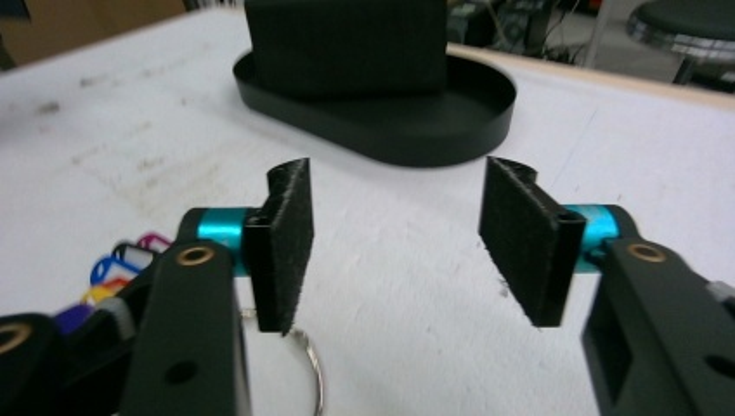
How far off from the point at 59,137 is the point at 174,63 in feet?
0.598

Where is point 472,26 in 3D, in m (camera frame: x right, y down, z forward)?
(0.418, -0.721, 1.498)

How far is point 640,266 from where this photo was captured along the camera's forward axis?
0.069 metres

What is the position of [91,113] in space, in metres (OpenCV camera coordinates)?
(-0.297, -0.101, 0.402)

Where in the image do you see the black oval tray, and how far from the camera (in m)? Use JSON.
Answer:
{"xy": [390, 144], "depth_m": 0.279}

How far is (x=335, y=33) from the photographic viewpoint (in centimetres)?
34.8

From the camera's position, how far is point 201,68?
47.4 cm

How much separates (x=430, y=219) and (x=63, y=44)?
6.365ft

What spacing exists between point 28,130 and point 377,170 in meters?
0.369

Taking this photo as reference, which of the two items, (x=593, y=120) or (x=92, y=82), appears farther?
(x=92, y=82)

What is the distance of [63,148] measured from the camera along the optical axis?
1.154ft

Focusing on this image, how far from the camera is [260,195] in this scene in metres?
0.279

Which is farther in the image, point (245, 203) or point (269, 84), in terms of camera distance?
point (269, 84)

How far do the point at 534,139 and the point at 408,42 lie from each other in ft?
0.476

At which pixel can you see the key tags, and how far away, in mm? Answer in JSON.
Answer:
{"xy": [120, 264], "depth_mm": 223}

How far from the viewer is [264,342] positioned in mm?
191

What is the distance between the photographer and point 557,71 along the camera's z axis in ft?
1.373

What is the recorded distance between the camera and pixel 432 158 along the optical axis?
279 mm

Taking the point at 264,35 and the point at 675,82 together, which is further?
the point at 675,82
